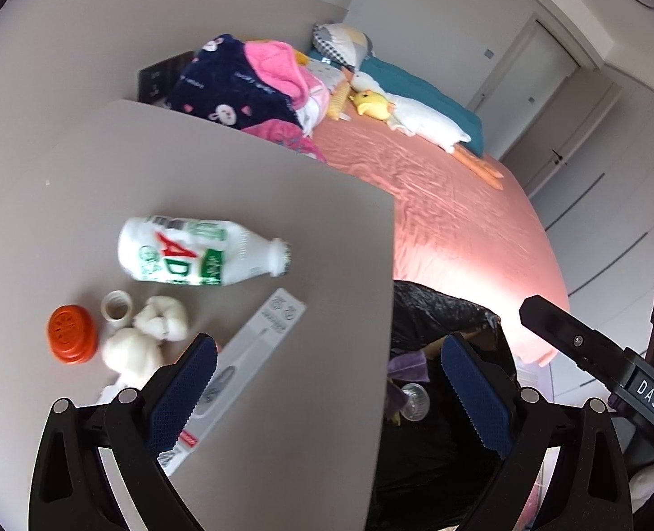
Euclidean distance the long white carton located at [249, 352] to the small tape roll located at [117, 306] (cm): 10.7
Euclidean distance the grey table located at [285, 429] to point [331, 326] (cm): 9.9
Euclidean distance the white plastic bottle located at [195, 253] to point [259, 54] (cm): 45.2
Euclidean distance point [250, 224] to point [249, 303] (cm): 8.6
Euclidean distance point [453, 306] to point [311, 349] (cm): 33.9
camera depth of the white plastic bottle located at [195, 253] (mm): 195
